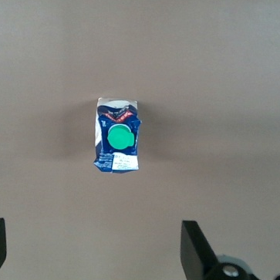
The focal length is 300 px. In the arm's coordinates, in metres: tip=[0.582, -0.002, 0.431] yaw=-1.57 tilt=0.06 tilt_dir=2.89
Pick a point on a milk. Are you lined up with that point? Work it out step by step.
Milk: pixel (116, 135)
Spot straight below the gripper: (109, 132)
Gap right in the picture ≈ 0.009 m
Gap up in the picture ≈ -0.005 m
Picture right, in the arm's axes = (cos(yaw), sin(yaw)) = (cos(-1.57), sin(-1.57)) = (0.001, -1.000)
Picture up, in the arm's axes = (-sin(yaw), cos(yaw)) = (1.000, 0.001)
Move = gap right · picture right + gap up · picture up = 0.009 · (0.001, -1.000) + (-0.005) · (1.000, 0.001) = (-0.005, -0.009) m
New position = tip + move = (0.582, -0.002) + (-0.005, -0.009) = (0.577, -0.011) m
Length of the move = √((-0.005)² + (-0.009)²) = 0.010 m
Lined up (within 0.02 m)? 0.010 < 0.02, so yes
